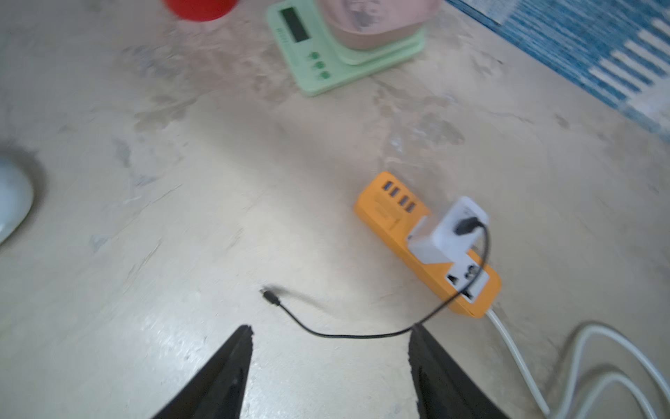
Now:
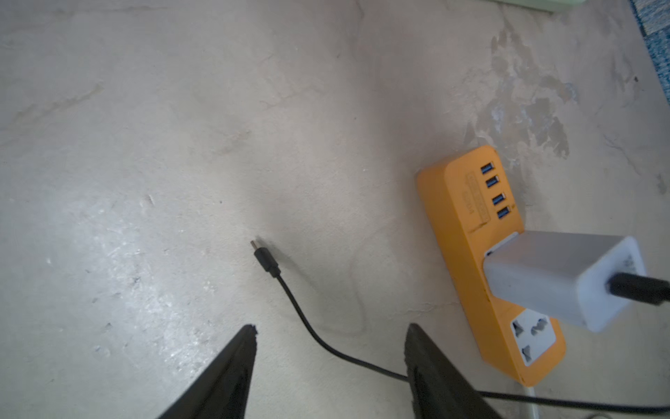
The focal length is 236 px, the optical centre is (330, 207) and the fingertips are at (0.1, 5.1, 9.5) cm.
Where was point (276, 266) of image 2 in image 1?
[277, 299]
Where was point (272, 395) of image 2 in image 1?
[304, 385]
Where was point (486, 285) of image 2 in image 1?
[415, 258]
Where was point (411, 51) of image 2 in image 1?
[321, 134]
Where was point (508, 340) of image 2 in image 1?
[448, 290]
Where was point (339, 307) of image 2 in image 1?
[330, 311]
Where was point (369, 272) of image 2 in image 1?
[342, 281]
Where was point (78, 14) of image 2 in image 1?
[143, 210]
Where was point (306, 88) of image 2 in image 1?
[266, 188]
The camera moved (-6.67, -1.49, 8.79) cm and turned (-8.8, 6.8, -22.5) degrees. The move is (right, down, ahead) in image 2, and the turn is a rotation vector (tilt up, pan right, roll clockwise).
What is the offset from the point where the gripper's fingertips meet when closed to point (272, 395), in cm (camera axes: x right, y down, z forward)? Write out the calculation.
In image 1: (304, 385)
Lens distortion: small
Corrected for the turn = (304, 385) rotated by (8.8, -6.8, 22.5) degrees = (223, 313)
Shift in y = 313 - 395 = -82 px
Pixels from centre = 313 - 207 = 106 px
Depth = (focal length × move down - pixels from centre × move ahead) / shift = (236 × (-1.49) - 106 × 8.79) / (-82) = (-351.64 - 931.74) / (-82) = -1283.38 / (-82) = 15.7 cm
Right of the camera ≈ -3.9 cm
Down from the camera ≈ 11.7 cm
Offset = (right, down, depth) - fingertips = (-3.9, 11.7, 15.7) - (0.1, 5.1, 9.5) = (-4.0, 6.6, 6.2) cm
Would the fingertips close on that exact spot? no
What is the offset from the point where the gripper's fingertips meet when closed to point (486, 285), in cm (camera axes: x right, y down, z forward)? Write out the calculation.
In image 1: (415, 258)
Lens distortion: small
Corrected for the turn = (415, 258) rotated by (8.8, -6.8, 22.5) degrees = (366, 242)
Shift in x = 366 - 486 = -120 px
Pixels from centre = 366 - 330 = 36 px
Depth = (focal length × move right - pixels from centre × move ahead) / shift = (236 × (-6.67) - 36 × 8.79) / (-120) = (-1574.12 - 316.44) / (-120) = -1890.56 / (-120) = 15.8 cm
Right of the camera ≈ 10.4 cm
Down from the camera ≈ 4.9 cm
Offset = (right, down, depth) - fingertips = (10.4, 4.9, 15.8) - (0.1, 5.1, 9.5) = (10.3, -0.2, 6.3) cm
Would the fingertips close on that exact spot? no
